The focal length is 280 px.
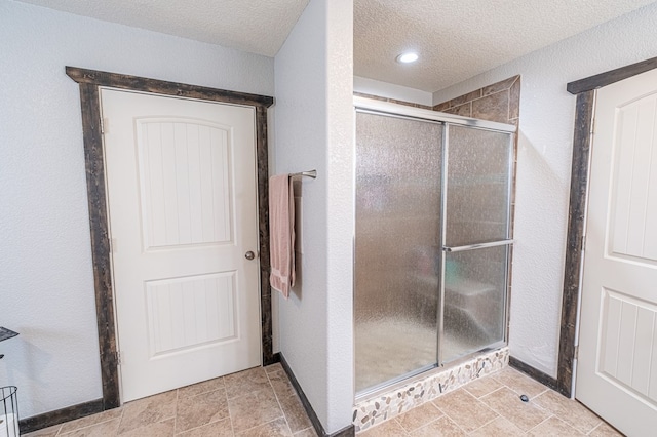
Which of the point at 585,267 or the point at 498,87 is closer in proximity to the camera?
the point at 585,267

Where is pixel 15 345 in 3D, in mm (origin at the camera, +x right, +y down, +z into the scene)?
(-1674, 679, 1479)

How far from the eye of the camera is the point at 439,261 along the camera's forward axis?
181cm

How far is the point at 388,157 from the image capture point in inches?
61.4

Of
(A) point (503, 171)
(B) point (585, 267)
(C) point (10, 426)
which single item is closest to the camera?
(C) point (10, 426)

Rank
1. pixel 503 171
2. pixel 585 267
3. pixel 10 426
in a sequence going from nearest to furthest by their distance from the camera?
1. pixel 10 426
2. pixel 585 267
3. pixel 503 171

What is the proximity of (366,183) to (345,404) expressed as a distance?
3.86ft

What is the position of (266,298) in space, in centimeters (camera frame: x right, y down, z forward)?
(-46, 59, 206)

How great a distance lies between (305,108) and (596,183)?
174cm

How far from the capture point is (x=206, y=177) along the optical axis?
184 centimetres

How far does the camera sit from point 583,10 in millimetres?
1460

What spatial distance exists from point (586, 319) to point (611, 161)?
950 millimetres

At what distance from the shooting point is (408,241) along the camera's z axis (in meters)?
1.68

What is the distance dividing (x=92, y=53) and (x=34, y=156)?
646 mm

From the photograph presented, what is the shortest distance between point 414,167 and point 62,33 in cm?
207

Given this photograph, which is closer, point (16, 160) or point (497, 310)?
point (16, 160)

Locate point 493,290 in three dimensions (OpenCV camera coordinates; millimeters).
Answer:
(1253, 550, 2100)

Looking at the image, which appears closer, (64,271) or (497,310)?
(64,271)

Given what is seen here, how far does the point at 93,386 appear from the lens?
1646 millimetres

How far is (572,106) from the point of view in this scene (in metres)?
1.71

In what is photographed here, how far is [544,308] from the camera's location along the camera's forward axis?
1.91 meters

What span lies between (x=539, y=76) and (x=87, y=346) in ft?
10.9

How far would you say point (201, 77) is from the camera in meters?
1.79
